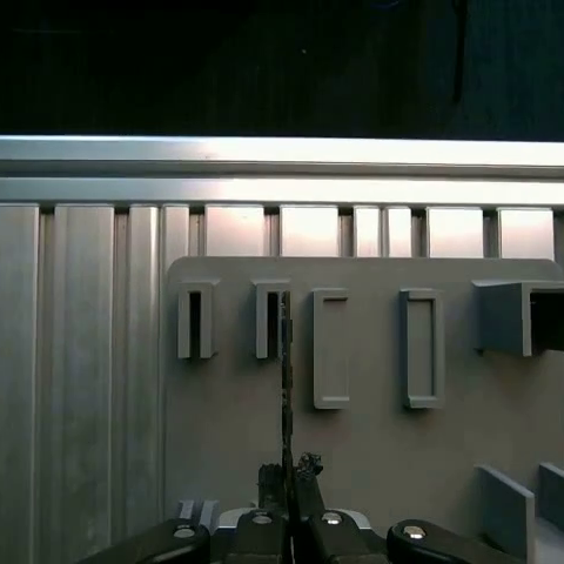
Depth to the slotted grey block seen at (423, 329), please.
23.1 cm.
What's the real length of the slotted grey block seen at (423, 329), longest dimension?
5.8 cm.
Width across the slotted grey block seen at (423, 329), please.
2.0 cm.
